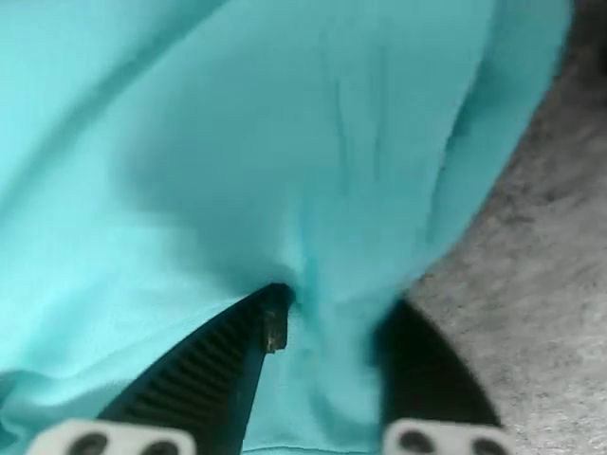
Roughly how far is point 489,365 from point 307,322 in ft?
0.20

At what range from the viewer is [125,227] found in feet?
0.38

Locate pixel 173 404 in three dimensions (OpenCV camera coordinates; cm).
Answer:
(-2.7, 3.4, 8.3)

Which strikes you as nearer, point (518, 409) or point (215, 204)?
point (215, 204)

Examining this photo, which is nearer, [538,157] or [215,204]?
[538,157]

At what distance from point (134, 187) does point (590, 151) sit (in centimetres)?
10.7

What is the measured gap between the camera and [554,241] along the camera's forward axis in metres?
0.11

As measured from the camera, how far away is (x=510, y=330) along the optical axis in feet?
0.42

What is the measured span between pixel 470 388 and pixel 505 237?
3.9cm

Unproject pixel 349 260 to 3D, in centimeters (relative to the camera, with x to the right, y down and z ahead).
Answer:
(1.0, 0.9, 11.9)

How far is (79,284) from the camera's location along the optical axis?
0.12m

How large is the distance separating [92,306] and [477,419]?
108mm

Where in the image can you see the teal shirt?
(285, 142)

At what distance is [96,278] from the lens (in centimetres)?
12.3

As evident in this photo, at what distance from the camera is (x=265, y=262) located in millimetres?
123

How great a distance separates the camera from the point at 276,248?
121 millimetres

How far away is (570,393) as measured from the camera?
0.15 metres

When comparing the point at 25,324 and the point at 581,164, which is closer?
the point at 581,164
